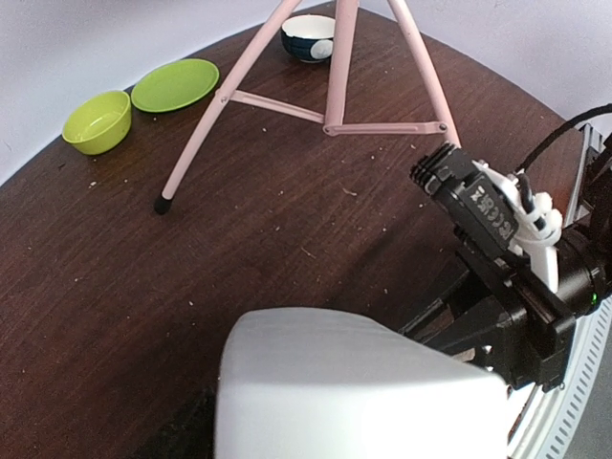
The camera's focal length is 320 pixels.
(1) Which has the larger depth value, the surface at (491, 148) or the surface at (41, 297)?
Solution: surface at (491, 148)
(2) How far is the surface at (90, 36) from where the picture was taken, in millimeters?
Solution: 372
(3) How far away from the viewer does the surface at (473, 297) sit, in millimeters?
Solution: 176
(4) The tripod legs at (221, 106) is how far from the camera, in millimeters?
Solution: 268
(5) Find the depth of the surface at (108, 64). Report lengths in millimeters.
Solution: 432
